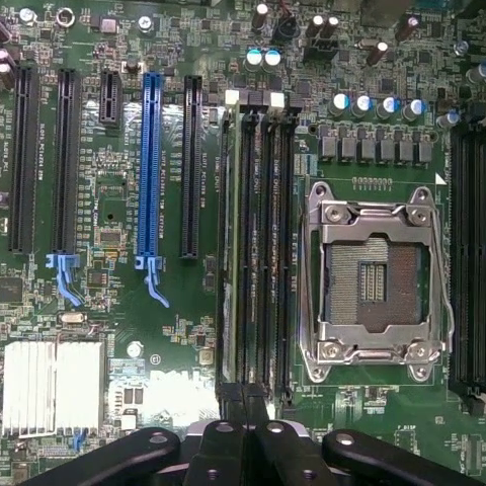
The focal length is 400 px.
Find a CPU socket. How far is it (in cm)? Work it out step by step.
Location: (375, 279)
Endpoints: (375, 203), (375, 363)
Apparent size = 363 - 203 = 160 px
True size: about 8.4 cm
Depth = focal length * true size / apparent size = 400 * 8.4 / 160 = 21.0 cm
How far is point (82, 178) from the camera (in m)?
0.20
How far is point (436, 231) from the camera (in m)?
0.21
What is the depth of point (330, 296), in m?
0.21
